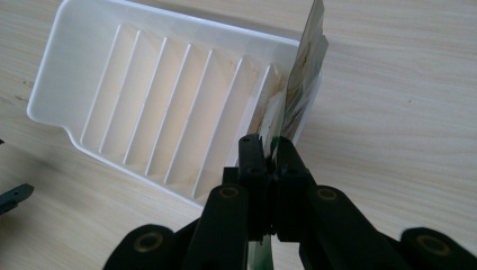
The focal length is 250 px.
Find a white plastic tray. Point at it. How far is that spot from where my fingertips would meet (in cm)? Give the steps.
Where the fingertips would meet: pixel (257, 149), depth ≈ 11.2 cm
White plastic tray: pixel (160, 79), depth ≈ 22.1 cm
Ahead = object depth - fingertip depth = 22.1 - 11.2 = 10.9 cm
Right of the fingertips ≈ -7.9 cm
Down from the fingertips ≈ -5.7 cm
Distance = sqrt(ahead^2 + right^2 + down^2) = sqrt(10.9^2 + (-7.9)^2 + (-5.7)^2) = 14.6 cm
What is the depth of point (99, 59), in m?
0.25
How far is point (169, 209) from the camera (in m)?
0.28
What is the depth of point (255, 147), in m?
0.10
